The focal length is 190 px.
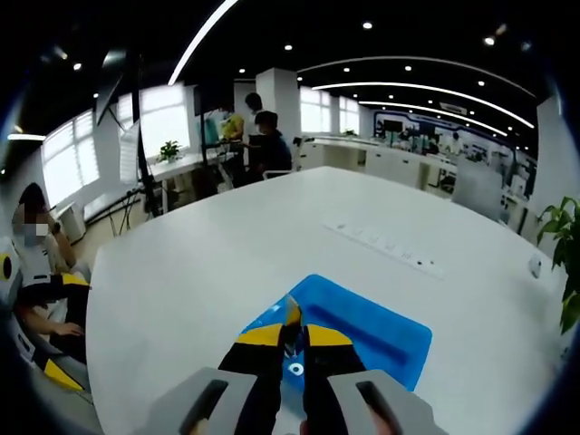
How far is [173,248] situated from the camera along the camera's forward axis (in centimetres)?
38.1

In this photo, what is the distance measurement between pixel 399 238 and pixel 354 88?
5.901 metres

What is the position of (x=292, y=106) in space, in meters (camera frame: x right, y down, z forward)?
(-0.006, -2.631, 3.430)

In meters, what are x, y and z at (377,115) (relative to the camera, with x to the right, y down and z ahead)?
(2.705, -3.690, 4.868)

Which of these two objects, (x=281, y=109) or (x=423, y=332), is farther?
(x=281, y=109)

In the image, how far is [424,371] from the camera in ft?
0.469

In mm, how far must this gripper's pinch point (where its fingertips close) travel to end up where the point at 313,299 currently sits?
121

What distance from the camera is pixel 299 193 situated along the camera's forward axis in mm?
647

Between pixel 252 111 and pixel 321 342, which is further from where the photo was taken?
pixel 252 111

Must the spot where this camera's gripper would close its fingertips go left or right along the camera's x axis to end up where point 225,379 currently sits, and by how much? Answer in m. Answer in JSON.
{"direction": "left", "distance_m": 0.027}

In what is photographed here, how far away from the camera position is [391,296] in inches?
10.14

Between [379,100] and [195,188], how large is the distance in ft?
18.312

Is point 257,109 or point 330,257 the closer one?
point 330,257

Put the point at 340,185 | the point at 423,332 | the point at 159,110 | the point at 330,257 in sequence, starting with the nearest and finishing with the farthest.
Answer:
the point at 423,332, the point at 330,257, the point at 340,185, the point at 159,110

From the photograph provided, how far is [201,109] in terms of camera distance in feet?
4.206

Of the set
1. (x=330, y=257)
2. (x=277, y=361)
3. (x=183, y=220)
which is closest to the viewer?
(x=277, y=361)

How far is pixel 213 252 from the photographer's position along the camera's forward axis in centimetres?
36.9

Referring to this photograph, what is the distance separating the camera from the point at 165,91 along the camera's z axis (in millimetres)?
2483

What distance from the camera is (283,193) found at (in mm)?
651

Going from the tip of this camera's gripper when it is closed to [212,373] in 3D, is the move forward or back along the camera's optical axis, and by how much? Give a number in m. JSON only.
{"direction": "back", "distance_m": 0.076}

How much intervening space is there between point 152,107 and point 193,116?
985mm

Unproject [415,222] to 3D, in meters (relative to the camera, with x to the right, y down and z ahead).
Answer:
(0.343, -0.025, 0.457)

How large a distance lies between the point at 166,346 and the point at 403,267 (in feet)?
1.338

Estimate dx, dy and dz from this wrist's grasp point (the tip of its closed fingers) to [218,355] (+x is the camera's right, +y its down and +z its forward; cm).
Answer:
(-9.3, 8.9, 5.9)

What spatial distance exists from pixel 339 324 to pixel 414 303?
0.131 metres

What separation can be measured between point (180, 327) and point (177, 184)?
109.88 inches

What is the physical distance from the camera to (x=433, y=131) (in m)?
3.290
